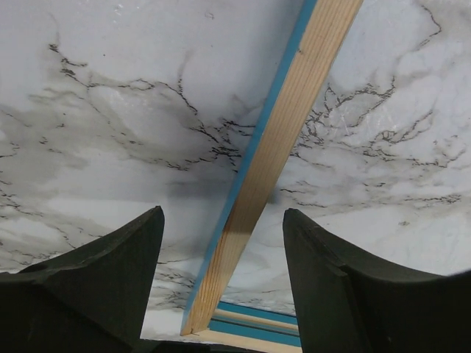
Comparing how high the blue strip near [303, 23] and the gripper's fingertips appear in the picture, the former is higher.
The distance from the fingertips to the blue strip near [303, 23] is 93 mm.
